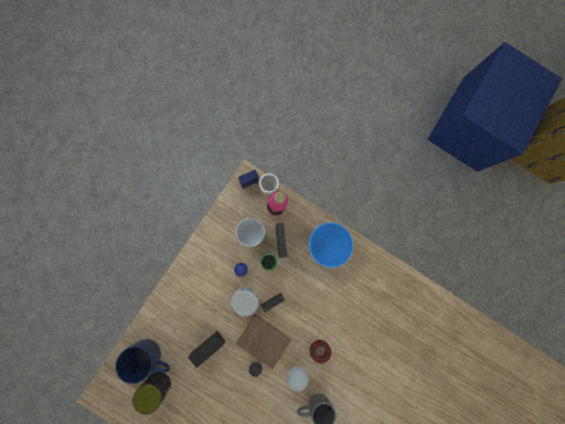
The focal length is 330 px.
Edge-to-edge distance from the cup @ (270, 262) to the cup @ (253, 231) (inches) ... 1.4
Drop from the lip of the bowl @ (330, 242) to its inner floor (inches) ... 2.7
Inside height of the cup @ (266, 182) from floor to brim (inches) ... 2.8
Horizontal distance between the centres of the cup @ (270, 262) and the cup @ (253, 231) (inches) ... 4.1
